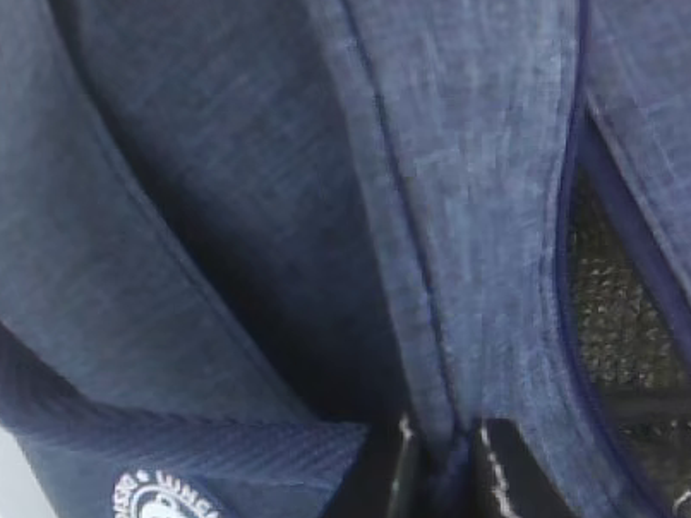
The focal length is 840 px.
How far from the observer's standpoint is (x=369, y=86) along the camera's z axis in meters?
0.098

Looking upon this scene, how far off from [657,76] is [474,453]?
74 millimetres

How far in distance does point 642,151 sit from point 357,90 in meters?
0.061

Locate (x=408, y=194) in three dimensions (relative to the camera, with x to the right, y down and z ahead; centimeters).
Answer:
(0.7, -0.8, 9.8)

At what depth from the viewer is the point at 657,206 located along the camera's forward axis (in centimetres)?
13.6

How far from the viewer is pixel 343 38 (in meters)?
0.098

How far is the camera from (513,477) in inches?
3.77

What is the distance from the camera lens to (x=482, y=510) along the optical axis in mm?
94

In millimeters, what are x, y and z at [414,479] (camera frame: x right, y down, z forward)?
(8, 26, 99)

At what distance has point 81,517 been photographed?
0.204 meters

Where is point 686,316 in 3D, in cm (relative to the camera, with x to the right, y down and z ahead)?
(5.6, 1.0, 13.5)

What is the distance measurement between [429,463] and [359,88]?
46mm

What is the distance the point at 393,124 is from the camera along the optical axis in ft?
0.321

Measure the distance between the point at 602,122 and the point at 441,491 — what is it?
0.068 meters

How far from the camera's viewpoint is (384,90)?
9.8cm

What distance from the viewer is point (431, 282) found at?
0.099 meters
